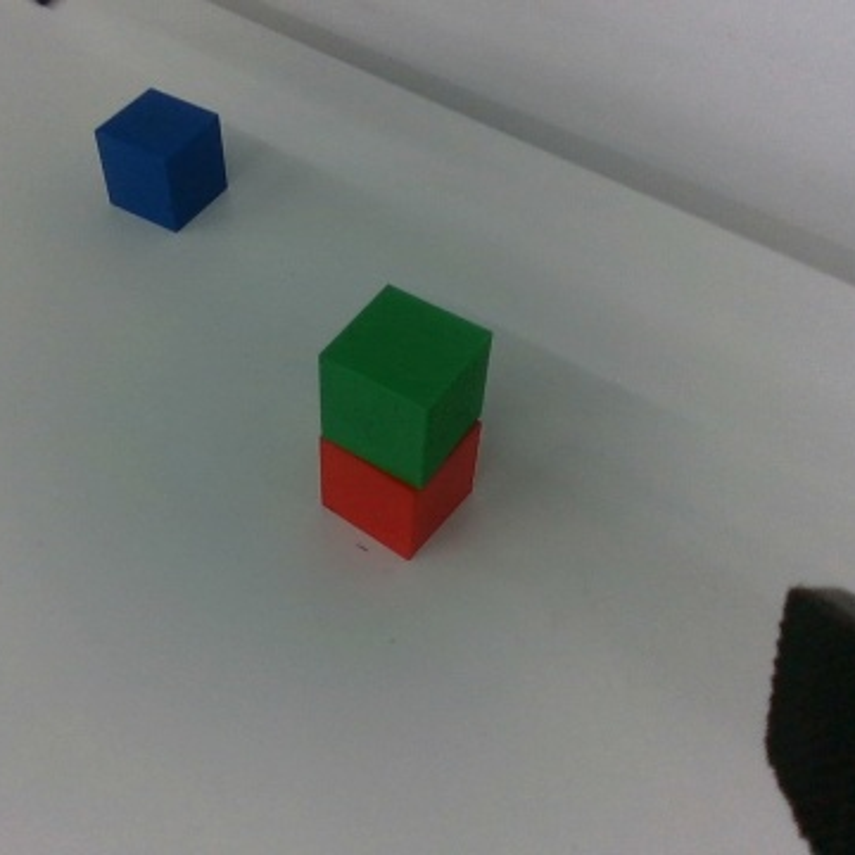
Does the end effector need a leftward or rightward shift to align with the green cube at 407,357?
right
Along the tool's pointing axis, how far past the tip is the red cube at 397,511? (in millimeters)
302 mm
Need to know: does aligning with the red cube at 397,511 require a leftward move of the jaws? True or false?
false
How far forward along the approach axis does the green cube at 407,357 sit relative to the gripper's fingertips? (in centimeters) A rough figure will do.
28 cm
